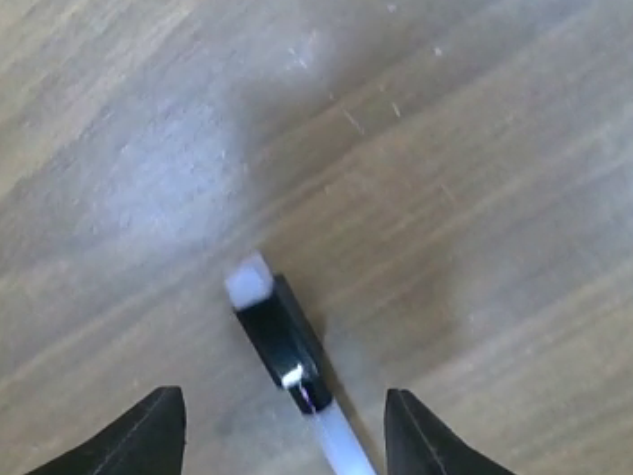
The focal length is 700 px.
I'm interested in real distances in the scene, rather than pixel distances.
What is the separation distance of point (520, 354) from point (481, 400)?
0.02 metres

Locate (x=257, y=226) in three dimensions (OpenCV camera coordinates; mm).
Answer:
(-14, -2, 168)

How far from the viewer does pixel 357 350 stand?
0.17 meters

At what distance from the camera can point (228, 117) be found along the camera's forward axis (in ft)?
0.53

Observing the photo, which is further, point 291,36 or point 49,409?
point 49,409

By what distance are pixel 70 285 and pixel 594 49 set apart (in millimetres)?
133

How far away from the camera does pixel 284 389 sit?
7.04 inches

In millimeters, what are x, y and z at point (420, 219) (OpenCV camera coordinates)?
(24, -4, 165)

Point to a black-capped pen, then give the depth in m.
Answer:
[282,346], 0.161 m

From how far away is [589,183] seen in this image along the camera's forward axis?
0.523 ft

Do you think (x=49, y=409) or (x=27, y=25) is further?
(x=49, y=409)

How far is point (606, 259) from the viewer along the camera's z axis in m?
0.16

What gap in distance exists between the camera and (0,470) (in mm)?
192

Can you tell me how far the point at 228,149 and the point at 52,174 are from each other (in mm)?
43

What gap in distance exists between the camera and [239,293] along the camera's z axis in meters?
0.16

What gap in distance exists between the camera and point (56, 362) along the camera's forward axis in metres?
0.18

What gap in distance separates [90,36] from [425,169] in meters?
0.08
